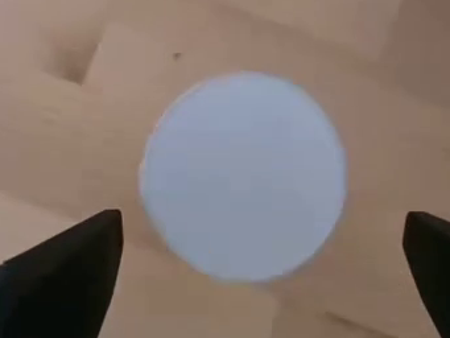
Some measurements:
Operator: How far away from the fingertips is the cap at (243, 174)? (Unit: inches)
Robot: 1.0
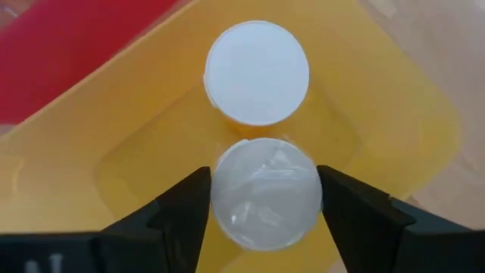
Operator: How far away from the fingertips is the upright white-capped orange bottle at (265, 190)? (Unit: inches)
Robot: 0.6
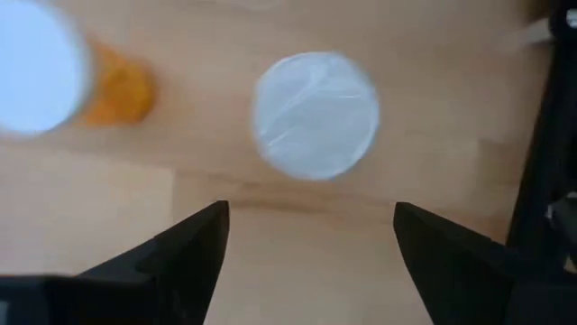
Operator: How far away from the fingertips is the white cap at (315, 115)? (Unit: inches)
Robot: 1.4
